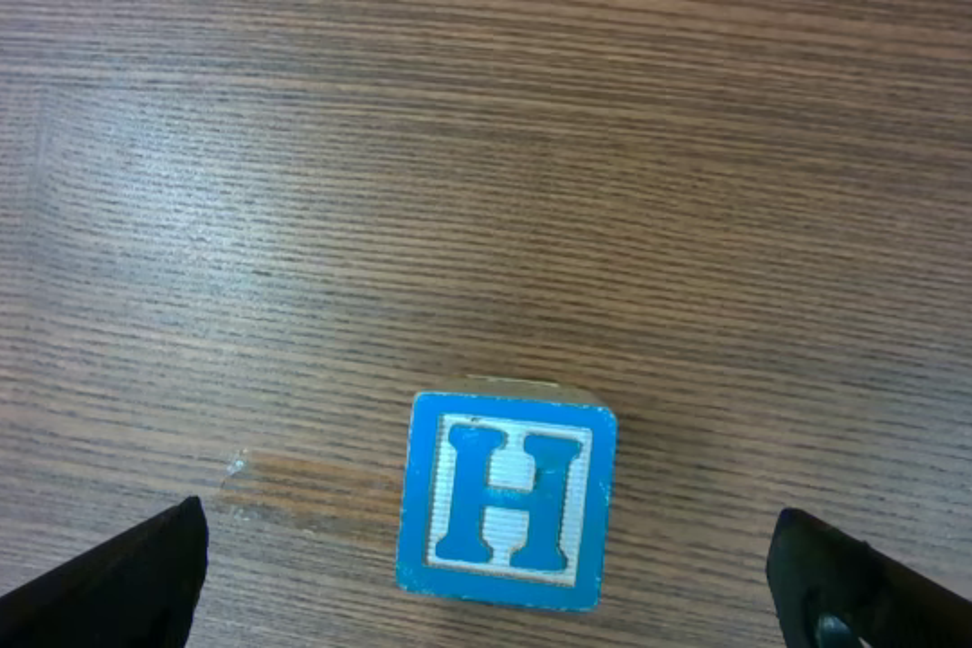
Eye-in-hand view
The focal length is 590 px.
Operator: For alignment with the blue-sided cube near (512, 438), what lateral step should the arm take in cm?
Robot: Right 0.4 cm.
Operator: In the wrist camera, up or down from the end effector centerline, how far is the blue-sided cube near (512, 438) in cm?
Robot: Up 2.0 cm.
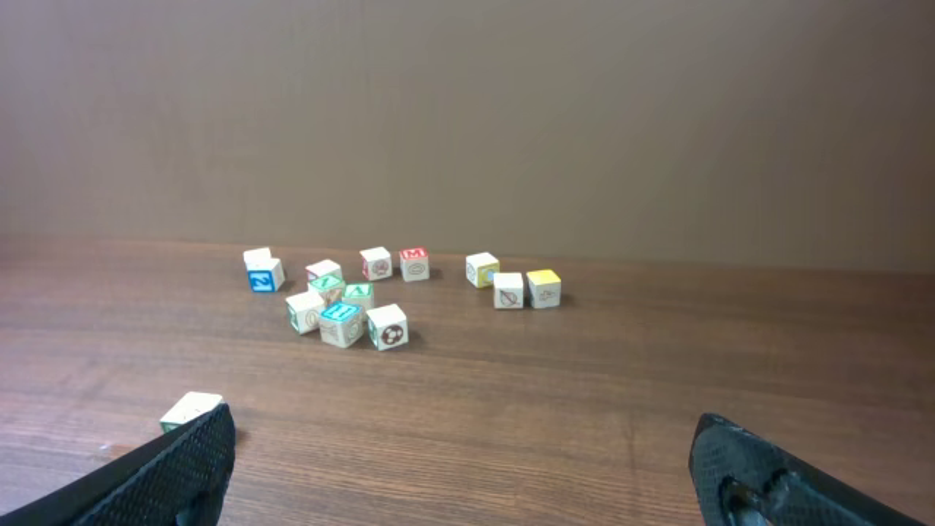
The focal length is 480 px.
Operator: For alignment with the pale cube near (307, 306), what lateral step should the arm take in cm?
Robot: Left 15.6 cm.
